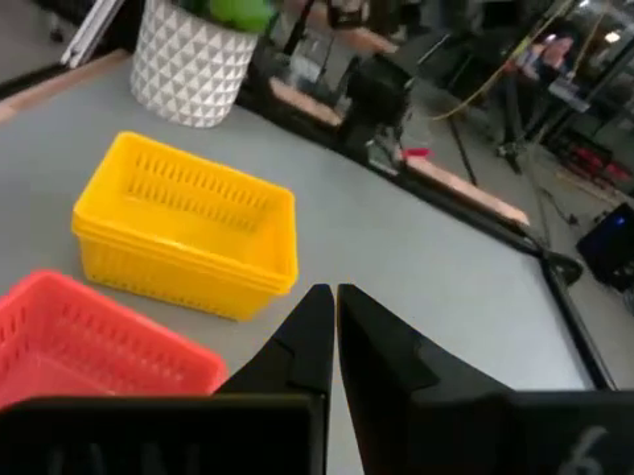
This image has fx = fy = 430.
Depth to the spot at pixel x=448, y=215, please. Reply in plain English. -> The distance between the lens and the spot at pixel x=448, y=215 is 67.6 cm.
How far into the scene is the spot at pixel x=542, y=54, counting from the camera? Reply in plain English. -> From where the picture was taken, the spot at pixel x=542, y=54 is about 393.2 cm away.
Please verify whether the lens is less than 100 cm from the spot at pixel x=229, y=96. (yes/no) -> Yes
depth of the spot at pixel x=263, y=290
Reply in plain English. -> In this image, the depth of the spot at pixel x=263, y=290 is roughly 30.1 cm.
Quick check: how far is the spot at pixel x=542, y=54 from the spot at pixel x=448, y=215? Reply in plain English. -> The spot at pixel x=542, y=54 and the spot at pixel x=448, y=215 are 407.0 cm apart.
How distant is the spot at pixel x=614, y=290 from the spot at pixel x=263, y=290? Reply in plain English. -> The segment joining the spot at pixel x=263, y=290 and the spot at pixel x=614, y=290 has a length of 351.3 cm.
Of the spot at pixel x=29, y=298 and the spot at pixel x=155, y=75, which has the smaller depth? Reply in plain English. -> Of the spot at pixel x=155, y=75 and the spot at pixel x=29, y=298, the one nearer the lens is the spot at pixel x=29, y=298.
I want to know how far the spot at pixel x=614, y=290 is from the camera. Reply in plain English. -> The range from the camera to the spot at pixel x=614, y=290 is 307.6 cm.
